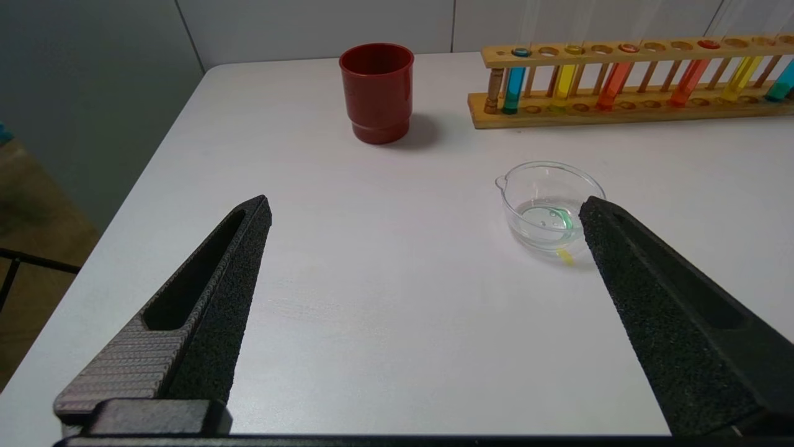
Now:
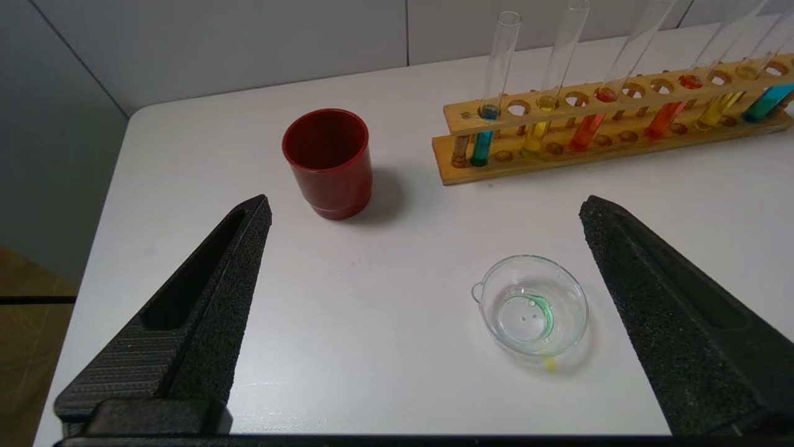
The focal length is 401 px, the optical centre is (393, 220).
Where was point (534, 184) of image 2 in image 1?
[560, 134]
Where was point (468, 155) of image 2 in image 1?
[499, 102]
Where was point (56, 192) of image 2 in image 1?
[124, 147]
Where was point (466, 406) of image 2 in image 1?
[482, 284]
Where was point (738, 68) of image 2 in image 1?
[754, 38]
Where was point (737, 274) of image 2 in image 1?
[761, 211]
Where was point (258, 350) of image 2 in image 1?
[290, 227]
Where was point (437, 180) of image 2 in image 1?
[470, 125]
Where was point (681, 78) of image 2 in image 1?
[699, 42]
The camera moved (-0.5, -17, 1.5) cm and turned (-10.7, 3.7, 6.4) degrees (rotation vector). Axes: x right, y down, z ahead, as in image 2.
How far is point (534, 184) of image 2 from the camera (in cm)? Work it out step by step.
Match in image 1: (560, 134)
Lens distortion: small
With the camera's turn undone = (560, 134) rotated by (10.7, -3.7, -6.4) degrees = (525, 37)
Parallax in y = 37 - 184 = -147 px
Pixels from centre = 37 - 220 = -183 px
Depth = (focal length · move down - pixels from centre · move ahead) / parallax = (401 · (-17) - (-183) · 1.5) / (-147) = (-6817 - (-274.5)) / (-147) = -6542.5 / (-147) = 44.5 cm
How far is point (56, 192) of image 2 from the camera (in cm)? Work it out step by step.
Match in image 1: (124, 147)
Lens distortion: small
With the camera's turn undone = (124, 147) rotated by (10.7, -3.7, -6.4) degrees = (59, 96)
Parallax in y = 96 - 192 = -96 px
Pixels from centre = 96 - 220 = -124 px
Depth = (focal length · move down - pixels from centre · move ahead) / parallax = (401 · (-17) - (-124) · 1.5) / (-96) = (-6817 - (-186)) / (-96) = -6631 / (-96) = 69.1 cm
